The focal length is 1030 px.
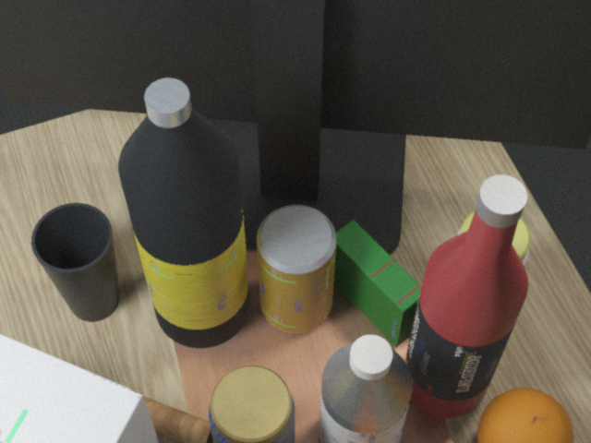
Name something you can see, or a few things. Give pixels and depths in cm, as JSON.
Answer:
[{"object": "monitor", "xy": [361, 85], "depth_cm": 88.5}, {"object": "bottle", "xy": [364, 393], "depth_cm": 75.4}]

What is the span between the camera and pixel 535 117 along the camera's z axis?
0.90 meters

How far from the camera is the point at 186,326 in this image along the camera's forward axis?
2.933 feet

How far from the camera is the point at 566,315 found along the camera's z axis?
3.117ft

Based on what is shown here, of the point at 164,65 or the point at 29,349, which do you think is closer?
the point at 29,349

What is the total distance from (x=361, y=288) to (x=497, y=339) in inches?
6.92

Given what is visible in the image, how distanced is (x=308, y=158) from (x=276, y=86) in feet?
0.34

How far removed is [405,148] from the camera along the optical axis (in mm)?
1048

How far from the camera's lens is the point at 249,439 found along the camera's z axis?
0.77m

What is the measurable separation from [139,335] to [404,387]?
0.917 feet

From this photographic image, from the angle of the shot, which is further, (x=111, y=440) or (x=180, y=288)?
(x=180, y=288)

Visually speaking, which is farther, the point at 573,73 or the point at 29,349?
the point at 573,73

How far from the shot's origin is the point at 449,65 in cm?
85.3

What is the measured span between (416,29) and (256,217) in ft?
0.87

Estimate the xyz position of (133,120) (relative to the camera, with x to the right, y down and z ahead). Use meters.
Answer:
(-0.167, -0.104, 1.066)

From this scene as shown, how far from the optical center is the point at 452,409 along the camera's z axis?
2.887ft

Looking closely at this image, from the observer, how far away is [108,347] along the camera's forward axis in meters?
0.93

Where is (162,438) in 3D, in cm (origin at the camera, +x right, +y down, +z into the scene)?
(-11.4, 18.7, 88.9)
